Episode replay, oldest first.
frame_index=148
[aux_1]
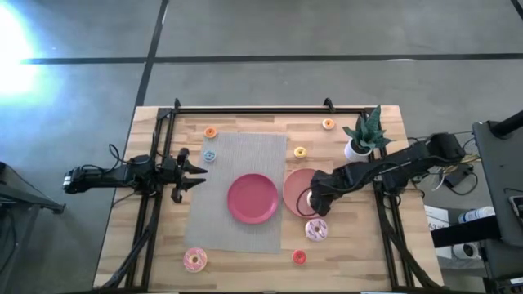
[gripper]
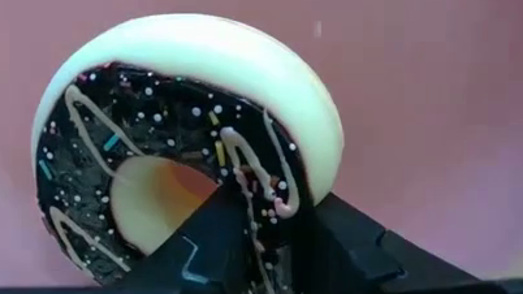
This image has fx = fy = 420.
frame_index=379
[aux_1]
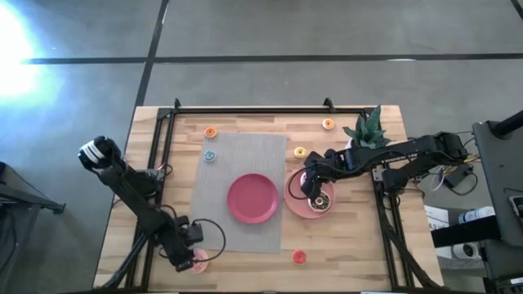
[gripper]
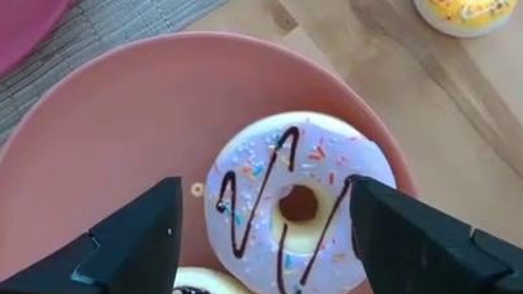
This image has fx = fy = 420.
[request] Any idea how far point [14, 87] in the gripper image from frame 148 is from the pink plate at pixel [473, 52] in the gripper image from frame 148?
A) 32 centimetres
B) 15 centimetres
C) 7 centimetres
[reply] B)
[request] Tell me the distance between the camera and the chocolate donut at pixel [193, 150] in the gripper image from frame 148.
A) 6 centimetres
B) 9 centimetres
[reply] B)
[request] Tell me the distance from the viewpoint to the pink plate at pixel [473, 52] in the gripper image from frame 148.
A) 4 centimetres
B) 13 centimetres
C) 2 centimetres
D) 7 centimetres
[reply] B)
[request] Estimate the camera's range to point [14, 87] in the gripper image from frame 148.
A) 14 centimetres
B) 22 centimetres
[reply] A)
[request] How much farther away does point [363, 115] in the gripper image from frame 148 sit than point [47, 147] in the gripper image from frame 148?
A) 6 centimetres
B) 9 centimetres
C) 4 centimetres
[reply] C)
